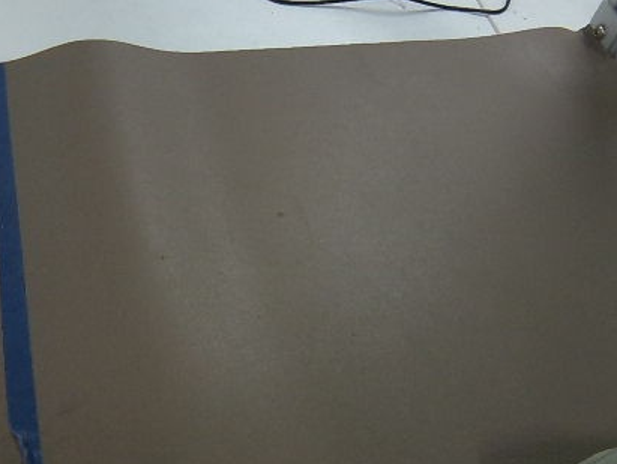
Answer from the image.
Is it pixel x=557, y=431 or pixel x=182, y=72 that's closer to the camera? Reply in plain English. Pixel x=557, y=431, it seems.
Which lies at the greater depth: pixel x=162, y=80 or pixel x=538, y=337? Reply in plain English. I'd go with pixel x=162, y=80.
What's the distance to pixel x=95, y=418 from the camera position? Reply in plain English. Looks like 0.266 m.
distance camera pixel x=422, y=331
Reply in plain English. I'd estimate 0.311 m.
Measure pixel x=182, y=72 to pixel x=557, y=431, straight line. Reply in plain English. Roughly 0.260 m.
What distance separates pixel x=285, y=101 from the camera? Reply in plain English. 0.384 m.
